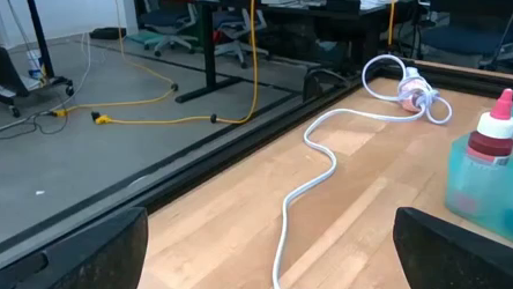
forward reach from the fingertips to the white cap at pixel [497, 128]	8.4 in
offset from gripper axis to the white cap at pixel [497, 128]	right by 8.2 in; down by 1.0 in
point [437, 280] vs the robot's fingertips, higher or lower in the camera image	lower
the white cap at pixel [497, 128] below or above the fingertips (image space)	above
